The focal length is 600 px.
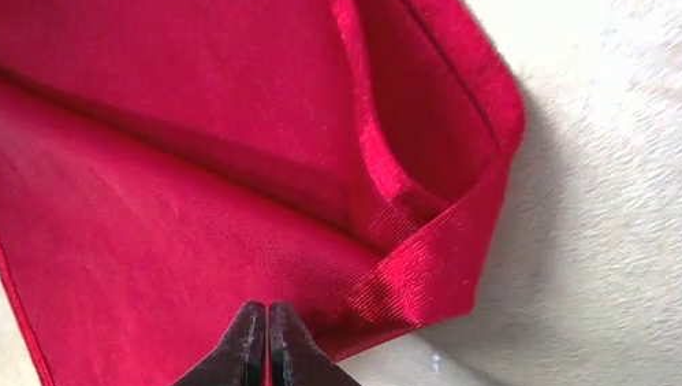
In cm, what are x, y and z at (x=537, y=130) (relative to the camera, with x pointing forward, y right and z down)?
(12.6, 3.9, -1.2)

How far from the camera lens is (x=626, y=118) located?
11.6 centimetres

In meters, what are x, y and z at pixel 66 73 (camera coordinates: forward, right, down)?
(0.217, -0.103, -0.045)

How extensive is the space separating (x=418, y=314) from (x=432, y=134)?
0.04m

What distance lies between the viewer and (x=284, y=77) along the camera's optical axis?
0.16 meters

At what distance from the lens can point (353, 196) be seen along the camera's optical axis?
152 millimetres

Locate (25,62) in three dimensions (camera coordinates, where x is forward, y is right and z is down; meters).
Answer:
(0.232, -0.128, -0.053)

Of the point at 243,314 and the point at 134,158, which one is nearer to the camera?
the point at 243,314

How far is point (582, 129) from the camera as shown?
0.12 meters

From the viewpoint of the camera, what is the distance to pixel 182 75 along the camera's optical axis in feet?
0.59

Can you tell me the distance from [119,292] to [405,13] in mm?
152

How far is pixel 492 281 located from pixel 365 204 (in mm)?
35

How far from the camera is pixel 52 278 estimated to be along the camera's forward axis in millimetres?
245

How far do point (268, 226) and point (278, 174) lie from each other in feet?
0.05

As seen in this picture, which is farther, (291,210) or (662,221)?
(291,210)

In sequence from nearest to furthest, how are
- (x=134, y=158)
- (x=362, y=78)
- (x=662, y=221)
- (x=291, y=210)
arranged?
(x=662, y=221) → (x=362, y=78) → (x=291, y=210) → (x=134, y=158)

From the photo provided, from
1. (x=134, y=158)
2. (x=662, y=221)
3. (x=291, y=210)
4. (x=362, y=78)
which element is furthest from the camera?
(x=134, y=158)

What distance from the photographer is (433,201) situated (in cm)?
13.4

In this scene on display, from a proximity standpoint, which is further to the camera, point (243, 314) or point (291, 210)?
point (291, 210)

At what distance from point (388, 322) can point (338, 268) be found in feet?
0.06

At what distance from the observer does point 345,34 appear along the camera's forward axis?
0.14 metres

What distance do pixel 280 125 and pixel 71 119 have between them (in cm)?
10.0

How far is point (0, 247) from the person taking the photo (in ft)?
0.87
